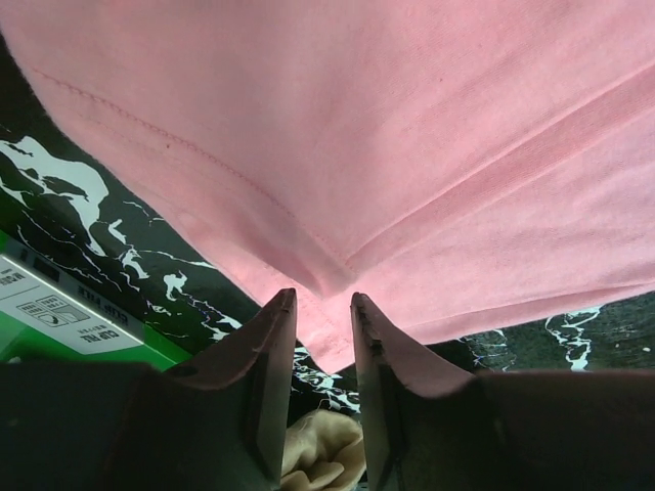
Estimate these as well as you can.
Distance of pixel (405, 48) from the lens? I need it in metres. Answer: Roughly 0.102 m from the viewpoint.
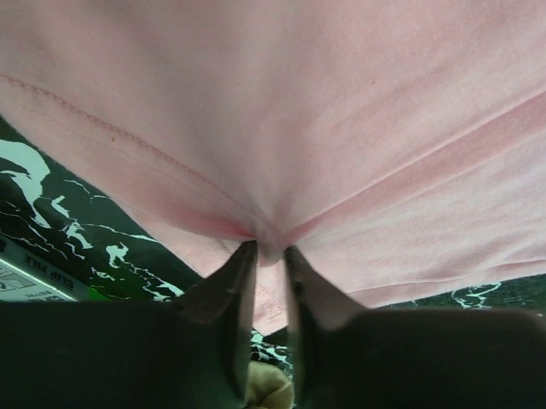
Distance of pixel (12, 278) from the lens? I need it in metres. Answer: Roughly 0.155 m from the viewpoint.
